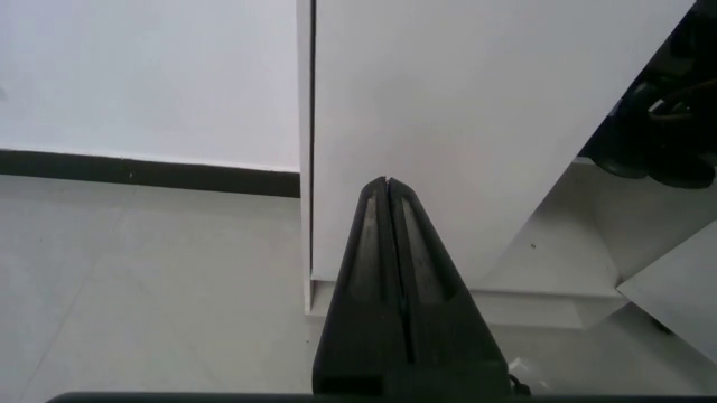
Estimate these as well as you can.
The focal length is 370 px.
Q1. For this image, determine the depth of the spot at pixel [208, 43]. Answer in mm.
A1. 513 mm

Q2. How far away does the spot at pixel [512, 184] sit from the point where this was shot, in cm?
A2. 34.5 cm

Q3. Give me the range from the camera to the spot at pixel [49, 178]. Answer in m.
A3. 0.696 m

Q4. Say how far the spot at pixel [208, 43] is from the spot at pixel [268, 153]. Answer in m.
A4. 0.204 m

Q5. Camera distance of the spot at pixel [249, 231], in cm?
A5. 67.4 cm

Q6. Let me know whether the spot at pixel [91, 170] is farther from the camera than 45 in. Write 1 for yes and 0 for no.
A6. 0

